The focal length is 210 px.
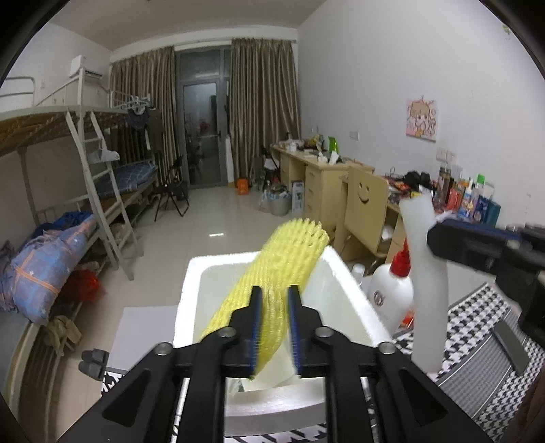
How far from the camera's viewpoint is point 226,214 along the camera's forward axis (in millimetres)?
2580

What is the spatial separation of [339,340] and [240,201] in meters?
2.973

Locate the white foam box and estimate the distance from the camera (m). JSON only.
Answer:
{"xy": [347, 293], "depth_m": 0.186}

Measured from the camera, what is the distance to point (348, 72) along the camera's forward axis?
5.418 feet

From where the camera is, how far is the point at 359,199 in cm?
111.9

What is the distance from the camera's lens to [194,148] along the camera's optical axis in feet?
10.650

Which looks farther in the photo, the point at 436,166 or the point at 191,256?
the point at 191,256

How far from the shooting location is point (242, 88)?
9.111 feet

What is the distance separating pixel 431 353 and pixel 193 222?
2.545 meters

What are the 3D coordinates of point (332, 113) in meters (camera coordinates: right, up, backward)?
(0.722, 1.542, -2.215)

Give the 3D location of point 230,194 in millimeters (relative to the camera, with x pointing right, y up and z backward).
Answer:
(-696, 669, -3217)

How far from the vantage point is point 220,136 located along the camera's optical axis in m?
3.239

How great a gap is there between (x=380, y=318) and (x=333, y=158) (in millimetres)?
1684

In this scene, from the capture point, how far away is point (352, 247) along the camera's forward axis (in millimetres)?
1518

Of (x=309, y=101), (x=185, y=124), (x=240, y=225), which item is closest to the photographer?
(x=240, y=225)

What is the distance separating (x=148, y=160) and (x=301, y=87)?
2805 millimetres

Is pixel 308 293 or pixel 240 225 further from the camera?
pixel 240 225

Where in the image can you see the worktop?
(476, 385)

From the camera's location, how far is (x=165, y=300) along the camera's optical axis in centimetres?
131.4
